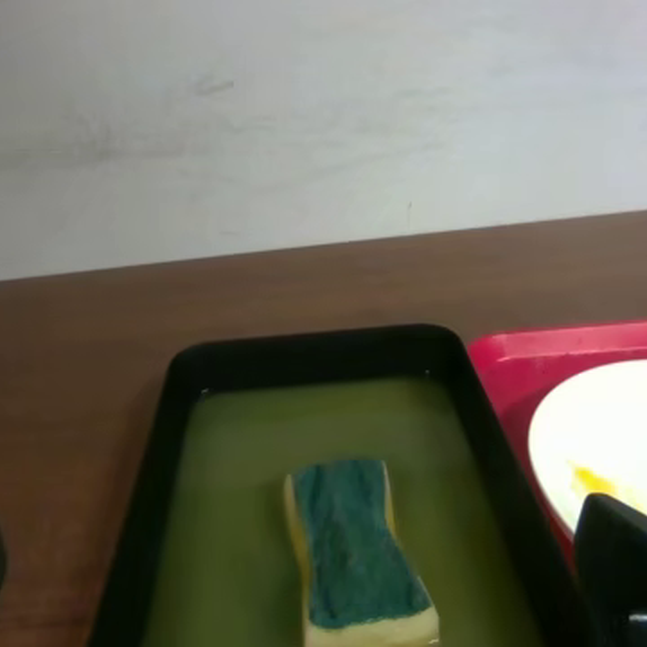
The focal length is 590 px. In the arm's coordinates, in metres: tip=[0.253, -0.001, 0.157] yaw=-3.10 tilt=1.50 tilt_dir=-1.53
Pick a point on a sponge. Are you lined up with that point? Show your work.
Sponge: at (369, 610)
Spot straight below the gripper: below the picture
Gap right in the picture ≈ 0.018 m
Gap up in the picture ≈ 0.076 m
Picture right, in the arm's axes = (cos(yaw), sin(yaw)) = (cos(-3.10), sin(-3.10)) = (-0.999, -0.042)
Picture up, in the arm's axes = (-sin(yaw), cos(yaw)) = (0.042, -0.999)
Move = gap right × picture right + gap up × picture up = 0.018 × (-0.999, -0.042) + 0.076 × (0.042, -0.999) = (-0.015, -0.077) m
Target = tip + move = (0.253, -0.001) + (-0.015, -0.077) = (0.238, -0.078) m
Length of the move = √((-0.015)² + (-0.077)²) = 0.078 m
Lined up (within 0.02 m)? 0.078 ≥ 0.02, so no
